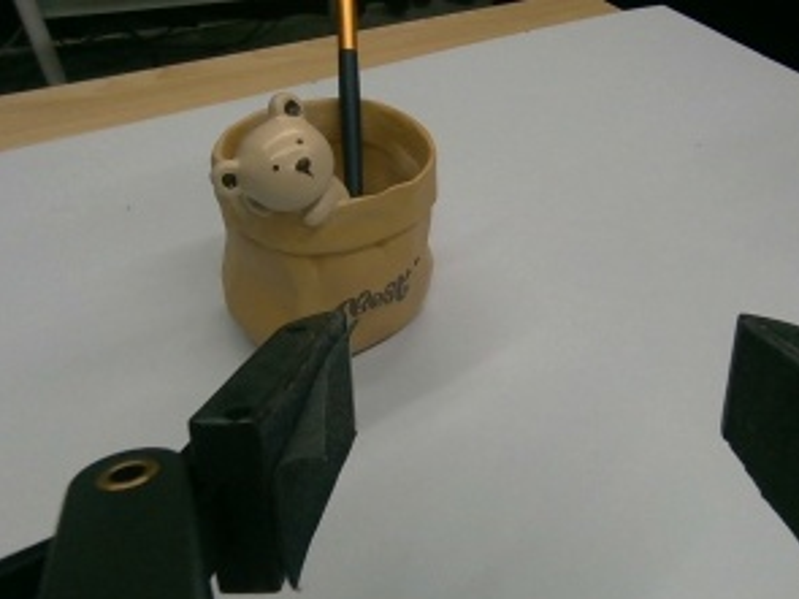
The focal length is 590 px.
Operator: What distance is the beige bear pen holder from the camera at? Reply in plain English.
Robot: The beige bear pen holder sits about 191 millimetres away.
